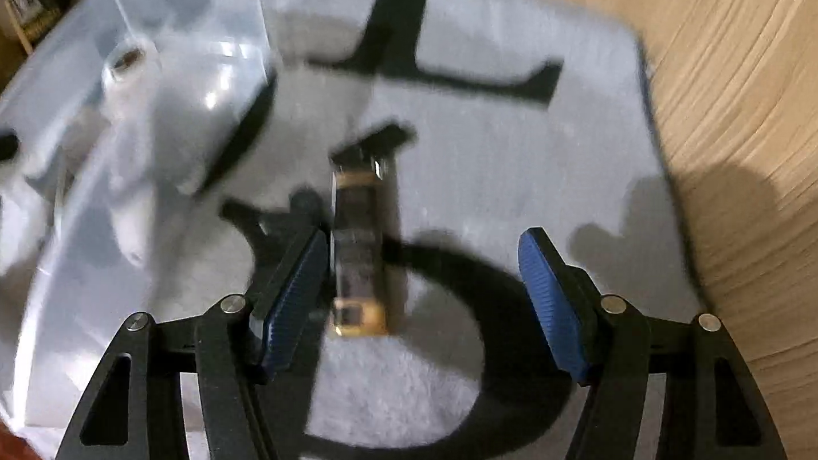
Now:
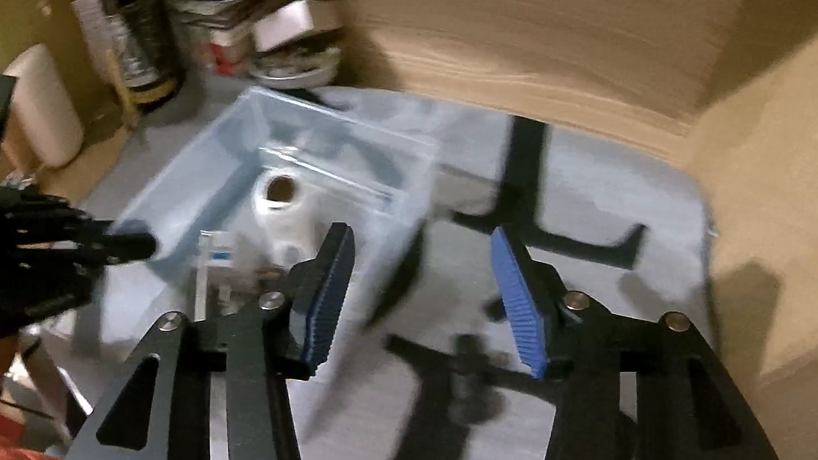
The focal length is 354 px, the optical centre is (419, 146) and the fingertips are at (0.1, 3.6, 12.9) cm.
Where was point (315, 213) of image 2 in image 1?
[161, 78]
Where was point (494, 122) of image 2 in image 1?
out of view
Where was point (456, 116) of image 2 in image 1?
out of view
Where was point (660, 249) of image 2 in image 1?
[582, 86]
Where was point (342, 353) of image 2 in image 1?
[173, 228]
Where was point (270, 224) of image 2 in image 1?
[112, 96]
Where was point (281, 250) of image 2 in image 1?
[123, 117]
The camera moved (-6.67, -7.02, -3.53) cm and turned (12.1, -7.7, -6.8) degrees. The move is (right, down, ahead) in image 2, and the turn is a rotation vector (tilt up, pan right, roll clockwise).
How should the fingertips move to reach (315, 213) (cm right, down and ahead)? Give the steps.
In image 1: (161, 78)
Lens distortion: too large to triangulate
Estimated depth ≈ 24.5 cm
Right of the camera ≈ -7.5 cm
Down from the camera ≈ 4.8 cm
From the fingertips = (right, down, depth) - fingertips = (-7.5, 4.8, 24.5) - (0.1, 3.6, 12.9) = (-7.6, 1.2, 11.6) cm
Between the fingers? no
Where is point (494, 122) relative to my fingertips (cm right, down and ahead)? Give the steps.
In image 1: out of view, so can't triangulate
Estimated depth ≈ 36.0 cm
Right of the camera ≈ 7.8 cm
Down from the camera ≈ -2.5 cm
From the fingertips = (right, down, depth) - fingertips = (7.8, -2.5, 36.0) - (0.1, 3.6, 12.9) = (7.7, -6.1, 23.1) cm
Between the fingers? no
